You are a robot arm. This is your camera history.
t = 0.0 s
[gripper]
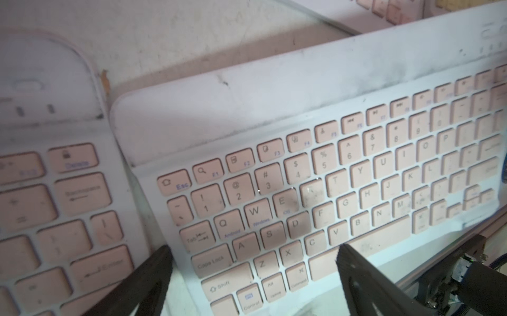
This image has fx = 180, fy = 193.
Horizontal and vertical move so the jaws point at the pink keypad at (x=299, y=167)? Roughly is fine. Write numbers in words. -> Right by three centimetres; up by four centimetres.
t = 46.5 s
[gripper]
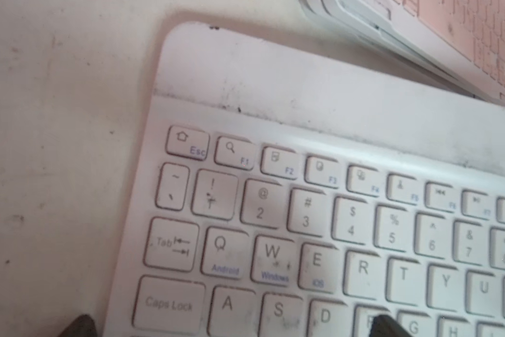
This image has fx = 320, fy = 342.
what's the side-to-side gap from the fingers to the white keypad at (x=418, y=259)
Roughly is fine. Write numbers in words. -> Right by seven centimetres.
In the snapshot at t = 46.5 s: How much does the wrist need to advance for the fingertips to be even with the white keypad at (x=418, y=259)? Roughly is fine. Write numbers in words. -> Three centimetres.
